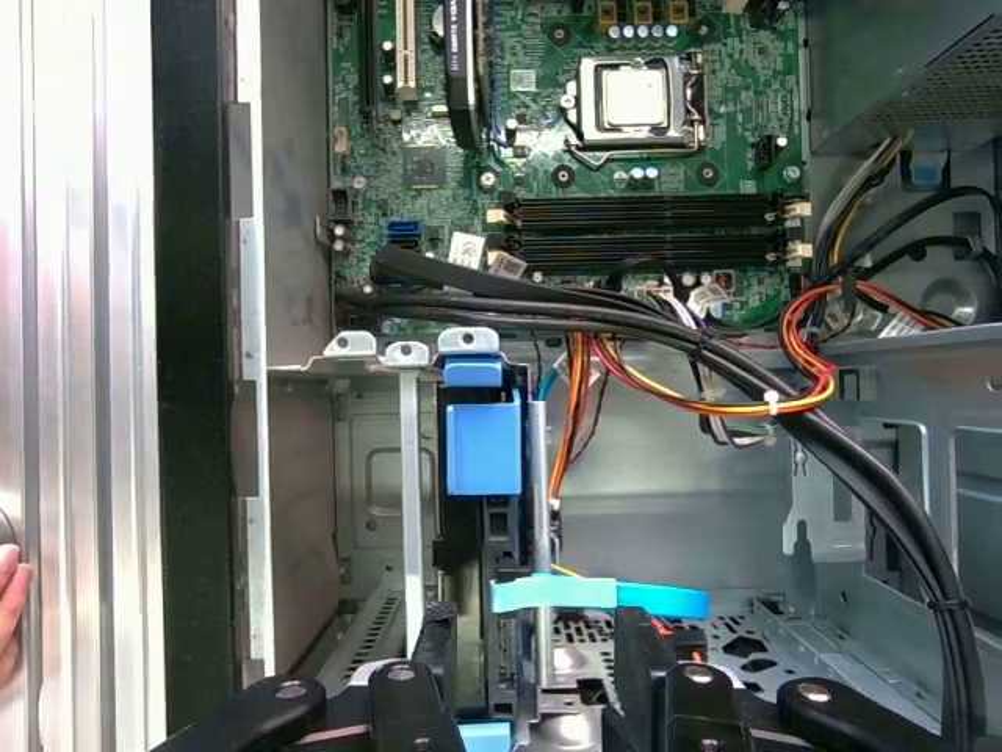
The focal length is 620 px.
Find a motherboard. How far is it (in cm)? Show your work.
Position in the image: (580, 141)
Edge pixels: (331, 163), (802, 163)
Apparent span = 802 - 331 = 471 px
True span: about 24.6 cm
Depth = focal length * true span / apparent span = 620 * 24.6 / 471 = 32.4 cm
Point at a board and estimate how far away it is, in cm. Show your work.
Position in the image: (381, 163)
Edge pixels: (331, 143), (801, 134)
Apparent span = sqrt((801 - 331)^2 + (143 - 134)^2) = 470 px
True span: about 24.5 cm
Depth = focal length * true span / apparent span = 620 * 24.5 / 470 = 32.3 cm
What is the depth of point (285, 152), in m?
0.259
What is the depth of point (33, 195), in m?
0.335
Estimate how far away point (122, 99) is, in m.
0.337
